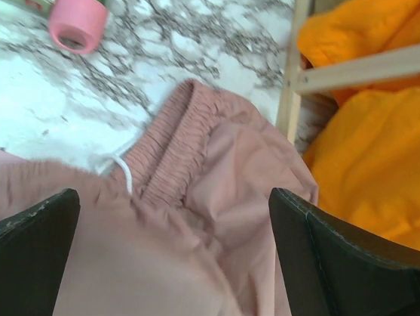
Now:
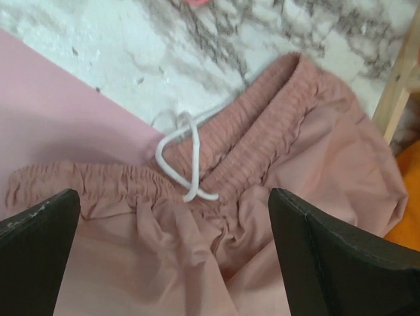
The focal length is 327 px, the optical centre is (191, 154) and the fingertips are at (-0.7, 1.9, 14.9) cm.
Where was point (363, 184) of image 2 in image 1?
[278, 183]
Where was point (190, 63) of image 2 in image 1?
[92, 107]
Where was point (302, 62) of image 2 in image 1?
[196, 87]
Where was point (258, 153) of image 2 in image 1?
[174, 178]
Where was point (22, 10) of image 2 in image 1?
out of view
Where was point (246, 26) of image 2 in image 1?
[139, 63]
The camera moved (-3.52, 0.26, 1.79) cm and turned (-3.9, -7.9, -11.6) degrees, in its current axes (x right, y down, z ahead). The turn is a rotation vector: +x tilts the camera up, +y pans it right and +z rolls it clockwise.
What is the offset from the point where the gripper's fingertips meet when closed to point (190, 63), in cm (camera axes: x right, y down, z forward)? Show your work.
Match in image 1: (92, 107)
Lens distortion: small
Without the rotation = (92, 107) rotated by (3.9, 7.9, 11.6) degrees = (152, 72)
Parallax in x = 152 - 190 = -38 px
Pixels from centre = 152 - 191 = -39 px
Depth = (focal length * move right - pixels from centre * move ahead) / parallax = (327 * (-3.52) - (-39) * 1.79) / (-38) = (-1151.04 - (-69.81)) / (-38) = -1081.23 / (-38) = 28.5 cm
Right of the camera = (x - centre x) * depth / focal length = (190 - 191) * 28.5 / 327 = -0.1 cm
Down from the camera = (y - centre y) * depth / focal length = (63 - 154) * 28.5 / 327 = -7.9 cm
Offset = (right, down, depth) - fingertips = (-0.1, -7.9, 28.5) - (-0.7, 1.9, 14.9) = (0.6, -9.8, 13.6) cm
If I closed now, would that point be between the fingertips? no
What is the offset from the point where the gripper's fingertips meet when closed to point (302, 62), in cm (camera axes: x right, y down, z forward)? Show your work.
Match in image 1: (196, 87)
Lens distortion: small
Without the rotation = (196, 87) rotated by (3.9, 7.9, 11.6) degrees = (258, 69)
Parallax in x = 258 - 302 = -44 px
Pixels from centre = 258 - 191 = 67 px
Depth = (focal length * move right - pixels from centre * move ahead) / parallax = (327 * (-3.52) - 67 * 1.79) / (-44) = (-1151.04 - 119.93) / (-44) = -1270.97 / (-44) = 28.9 cm
Right of the camera = (x - centre x) * depth / focal length = (302 - 191) * 28.9 / 327 = 9.8 cm
Down from the camera = (y - centre y) * depth / focal length = (62 - 154) * 28.9 / 327 = -8.1 cm
Offset = (right, down, depth) - fingertips = (9.8, -8.1, 28.9) - (-0.7, 1.9, 14.9) = (10.5, -10.0, 14.0) cm
If I closed now, would that point be between the fingertips? no
